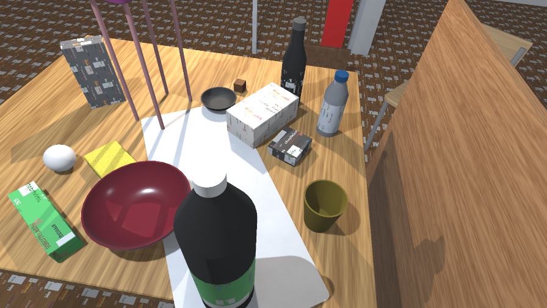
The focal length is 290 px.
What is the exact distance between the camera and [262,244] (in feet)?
1.760

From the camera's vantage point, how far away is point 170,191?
586mm

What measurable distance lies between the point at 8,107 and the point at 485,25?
78.81 inches

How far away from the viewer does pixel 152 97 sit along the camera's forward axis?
2.103 ft

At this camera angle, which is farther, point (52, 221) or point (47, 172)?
point (47, 172)

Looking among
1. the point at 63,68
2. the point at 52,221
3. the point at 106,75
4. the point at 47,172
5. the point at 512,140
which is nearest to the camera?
the point at 512,140

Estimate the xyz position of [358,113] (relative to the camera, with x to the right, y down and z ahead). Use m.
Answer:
(0.236, -0.111, 0.808)

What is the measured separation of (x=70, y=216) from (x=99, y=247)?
9.7cm

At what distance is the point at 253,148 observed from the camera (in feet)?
2.269

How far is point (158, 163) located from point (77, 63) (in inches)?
12.66

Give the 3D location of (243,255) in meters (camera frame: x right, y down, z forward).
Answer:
(-0.032, 0.107, 0.307)

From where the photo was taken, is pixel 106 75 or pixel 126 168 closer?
pixel 126 168

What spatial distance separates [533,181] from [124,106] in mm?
862

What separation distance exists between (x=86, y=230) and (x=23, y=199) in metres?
0.163

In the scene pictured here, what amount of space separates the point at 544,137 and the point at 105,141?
826mm

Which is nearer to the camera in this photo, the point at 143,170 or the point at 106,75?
the point at 143,170

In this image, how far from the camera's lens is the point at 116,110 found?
75.3 centimetres

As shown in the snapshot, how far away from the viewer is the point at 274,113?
0.682 m

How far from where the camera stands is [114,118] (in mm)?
733

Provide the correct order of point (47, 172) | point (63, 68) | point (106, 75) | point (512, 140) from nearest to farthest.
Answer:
point (512, 140)
point (47, 172)
point (106, 75)
point (63, 68)

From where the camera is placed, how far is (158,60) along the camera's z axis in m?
0.730

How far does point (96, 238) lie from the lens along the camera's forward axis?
1.580 feet

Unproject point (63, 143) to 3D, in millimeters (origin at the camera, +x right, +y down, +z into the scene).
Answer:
(-485, -25, 669)
